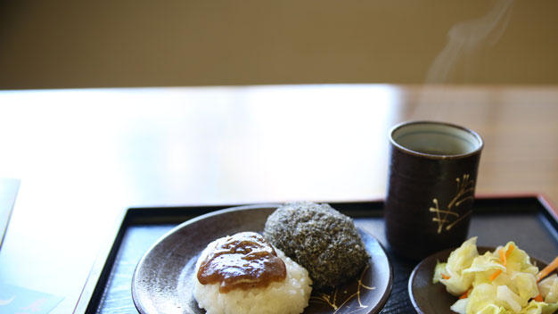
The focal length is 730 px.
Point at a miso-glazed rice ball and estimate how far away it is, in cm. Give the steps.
Location: (250, 285)
Edge pixels: (196, 265), (307, 305)
Apparent size = √((307 − 196)² + (305 − 265)²) = 118 px
True size ≈ 6.1 cm
Depth = focal length × true size ÷ apparent size = 730 × 6.1 ÷ 118 = 37.7 cm
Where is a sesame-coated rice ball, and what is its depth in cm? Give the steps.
Location: (318, 242)
Edge pixels: (273, 212), (361, 269)
Apparent size = √((361 − 273)² + (269 − 212)²) = 105 px
True size ≈ 5.9 cm
Depth = focal length × true size ÷ apparent size = 730 × 5.9 ÷ 105 = 41.0 cm
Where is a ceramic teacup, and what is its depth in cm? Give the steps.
Location: (430, 186)
Edge pixels: (416, 258), (441, 122)
Apparent size = √((441 − 416)² + (258 − 122)²) = 138 px
True size ≈ 8.4 cm
Depth = focal length × true size ÷ apparent size = 730 × 8.4 ÷ 138 = 44.4 cm
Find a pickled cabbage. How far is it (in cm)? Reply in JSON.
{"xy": [501, 293], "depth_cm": 39.1}
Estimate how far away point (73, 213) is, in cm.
50.8
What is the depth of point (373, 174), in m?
0.588
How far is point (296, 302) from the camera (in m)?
0.388
